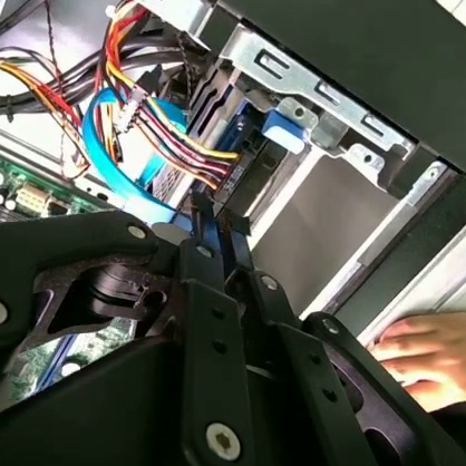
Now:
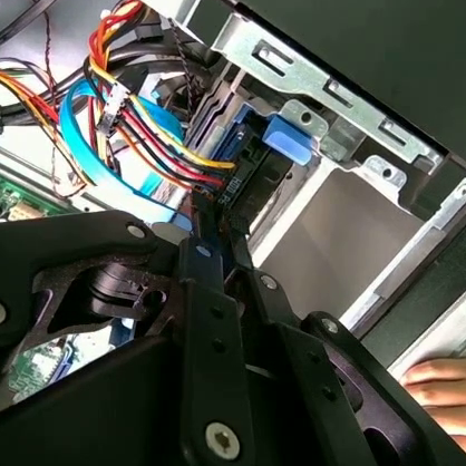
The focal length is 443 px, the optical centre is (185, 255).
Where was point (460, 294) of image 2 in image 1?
[429, 261]
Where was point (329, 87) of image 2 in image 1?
[319, 88]
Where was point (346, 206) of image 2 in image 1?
[331, 183]
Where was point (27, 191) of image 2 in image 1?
[32, 173]
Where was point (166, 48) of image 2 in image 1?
[166, 40]
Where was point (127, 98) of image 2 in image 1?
[144, 99]
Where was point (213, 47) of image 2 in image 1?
[221, 55]
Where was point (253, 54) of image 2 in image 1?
[255, 60]
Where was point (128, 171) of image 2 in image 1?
[130, 151]
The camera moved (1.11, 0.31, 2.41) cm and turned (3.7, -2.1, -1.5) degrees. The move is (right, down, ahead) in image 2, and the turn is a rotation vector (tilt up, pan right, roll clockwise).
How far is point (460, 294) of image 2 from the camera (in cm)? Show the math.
Match in image 1: (429, 261)
Lens distortion: small
Corrected for the turn = (429, 261) rotated by (-3.7, 2.1, 1.5) degrees = (451, 297)
Parallax in x = 451 - 460 = -9 px, too small to triangulate
Depth ≈ 15.7 cm
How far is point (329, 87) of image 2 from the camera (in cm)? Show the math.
Match in image 1: (319, 88)
Lens distortion: small
Corrected for the turn = (319, 88) rotated by (-3.7, 2.1, 1.5) degrees = (338, 122)
Parallax in y = 122 - 87 = 35 px
Pixels from centre = 122 - 255 = -133 px
Depth = (focal length * move down - pixels from centre * move ahead) / parallax = (443 * 0.31 - (-133) * 2.41) / 35 = (137.33 - (-320.53)) / 35 = 457.86 / 35 = 13.1 cm
